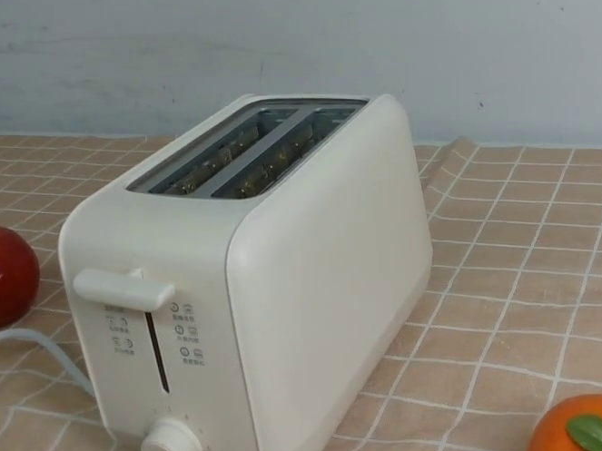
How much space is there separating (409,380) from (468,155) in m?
0.340

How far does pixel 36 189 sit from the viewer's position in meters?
0.963

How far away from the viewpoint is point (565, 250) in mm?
628

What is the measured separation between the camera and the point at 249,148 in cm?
51.9

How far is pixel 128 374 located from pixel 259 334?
0.091 meters

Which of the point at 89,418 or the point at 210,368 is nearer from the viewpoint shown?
the point at 210,368

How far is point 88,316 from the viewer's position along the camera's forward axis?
44.0cm

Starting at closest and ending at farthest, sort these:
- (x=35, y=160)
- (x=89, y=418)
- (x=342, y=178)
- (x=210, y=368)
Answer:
(x=210, y=368) → (x=342, y=178) → (x=89, y=418) → (x=35, y=160)

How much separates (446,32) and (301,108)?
30.7cm

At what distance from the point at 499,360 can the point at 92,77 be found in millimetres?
689

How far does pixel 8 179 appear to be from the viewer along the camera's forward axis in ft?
3.333

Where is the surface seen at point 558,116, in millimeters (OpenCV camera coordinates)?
(250, -106, 784)

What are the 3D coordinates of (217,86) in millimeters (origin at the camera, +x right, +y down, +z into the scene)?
(-95, -159, 949)

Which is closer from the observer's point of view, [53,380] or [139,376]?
[139,376]

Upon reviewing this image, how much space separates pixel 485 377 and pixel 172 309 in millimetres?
215

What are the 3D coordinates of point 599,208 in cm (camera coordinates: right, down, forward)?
(25.0, -1.4, 67.6)

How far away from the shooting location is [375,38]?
82.4 centimetres

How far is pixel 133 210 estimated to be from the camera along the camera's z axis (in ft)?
1.412

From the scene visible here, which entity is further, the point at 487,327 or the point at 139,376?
the point at 487,327

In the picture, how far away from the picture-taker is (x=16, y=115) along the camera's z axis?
44.46 inches

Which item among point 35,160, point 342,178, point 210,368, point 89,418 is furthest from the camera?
point 35,160

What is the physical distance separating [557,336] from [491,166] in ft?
0.947

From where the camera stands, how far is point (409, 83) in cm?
83.5
